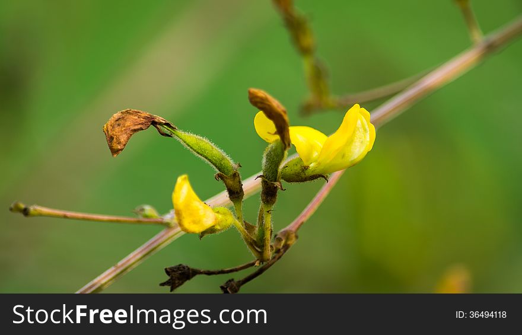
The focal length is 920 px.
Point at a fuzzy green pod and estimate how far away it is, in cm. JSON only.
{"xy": [206, 151], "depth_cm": 12.3}
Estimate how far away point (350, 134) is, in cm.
12.1
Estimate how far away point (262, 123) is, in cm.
12.5
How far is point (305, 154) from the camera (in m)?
0.122
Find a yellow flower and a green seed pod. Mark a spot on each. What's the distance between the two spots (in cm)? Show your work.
Yellow flower: at (325, 145), depth ≈ 12.2 cm
Green seed pod: at (271, 171), depth ≈ 12.1 cm
Offset across the image ≈ 0.8 cm
Depth offset = 12.2 − 12.1 = 0.1 cm
Straight-line distance = √(offset across the image² + depth offset²) = √(0.8² + 0.1²) = 0.8 cm
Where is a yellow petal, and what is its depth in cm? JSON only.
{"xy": [353, 144], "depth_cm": 12.1}
